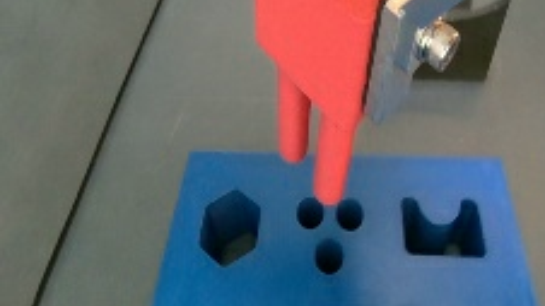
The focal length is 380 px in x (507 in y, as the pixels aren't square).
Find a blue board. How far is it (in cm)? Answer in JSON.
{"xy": [415, 287], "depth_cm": 22.7}
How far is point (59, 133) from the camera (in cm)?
33.4
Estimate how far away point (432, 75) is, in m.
0.374
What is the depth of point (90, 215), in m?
0.327
